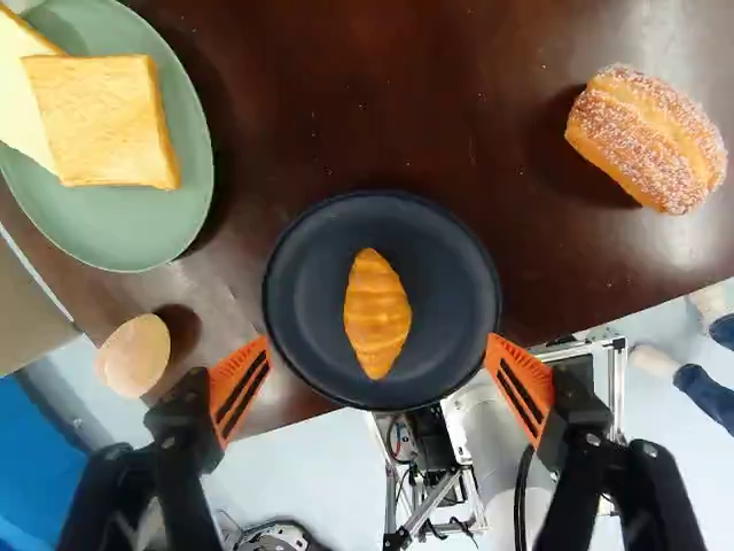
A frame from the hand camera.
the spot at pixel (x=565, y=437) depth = 10.8 cm
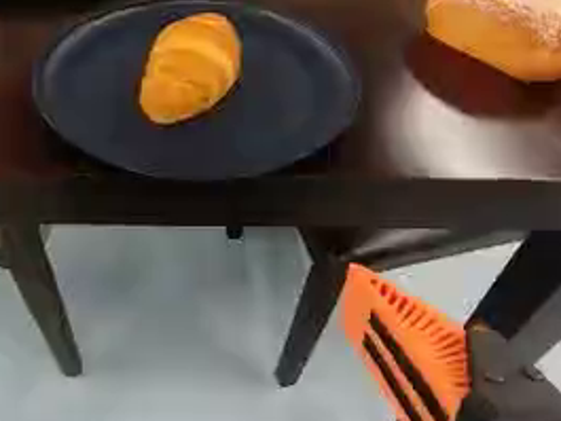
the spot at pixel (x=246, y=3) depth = 48.9 cm
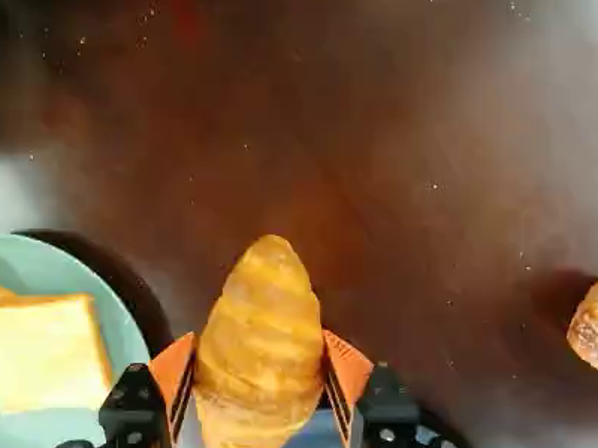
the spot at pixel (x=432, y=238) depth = 27.1 cm
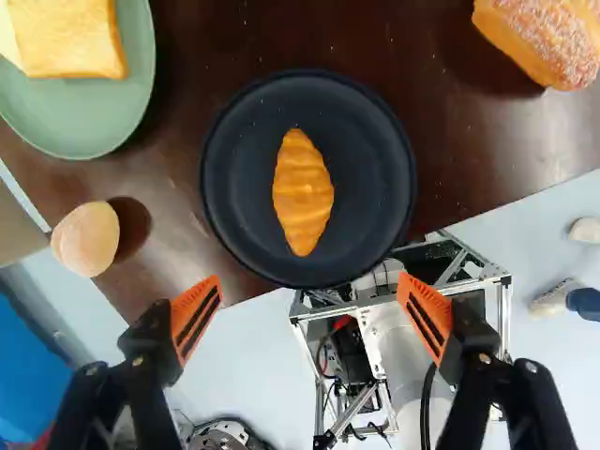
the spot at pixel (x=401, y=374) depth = 46.2 cm
